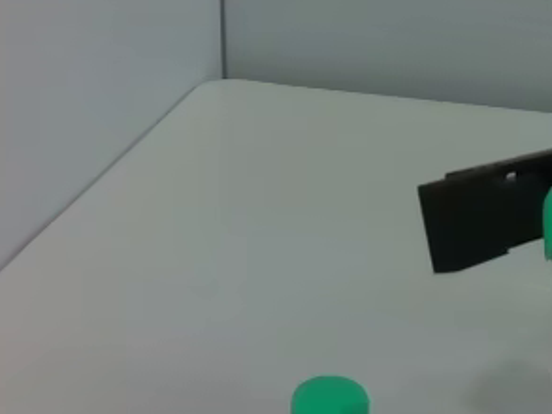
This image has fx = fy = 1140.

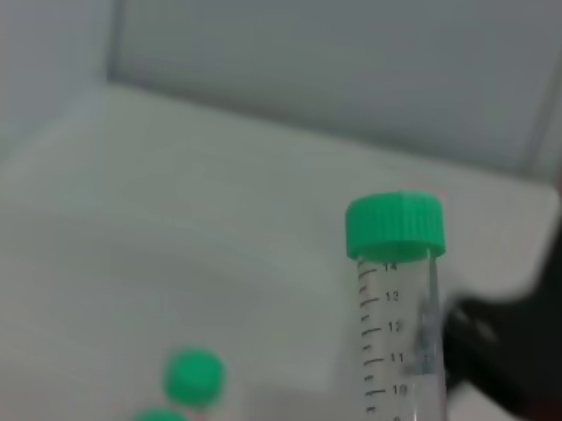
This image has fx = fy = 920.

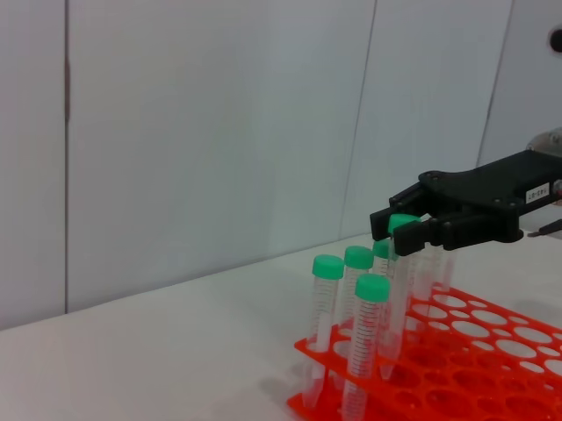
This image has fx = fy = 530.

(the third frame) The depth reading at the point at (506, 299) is 64 cm.
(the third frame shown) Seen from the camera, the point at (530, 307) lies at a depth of 63 cm.
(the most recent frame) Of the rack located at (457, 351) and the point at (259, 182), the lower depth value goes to the rack located at (457, 351).
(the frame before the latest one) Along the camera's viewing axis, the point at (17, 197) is 62 cm out.
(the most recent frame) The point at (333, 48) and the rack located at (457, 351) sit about 38 cm from each other.
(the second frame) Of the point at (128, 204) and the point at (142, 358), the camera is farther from the point at (128, 204).
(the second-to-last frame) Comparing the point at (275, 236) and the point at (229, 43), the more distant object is the point at (229, 43).
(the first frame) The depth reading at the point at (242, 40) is 81 cm.
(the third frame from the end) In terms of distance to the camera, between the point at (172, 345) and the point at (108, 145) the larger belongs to the point at (108, 145).
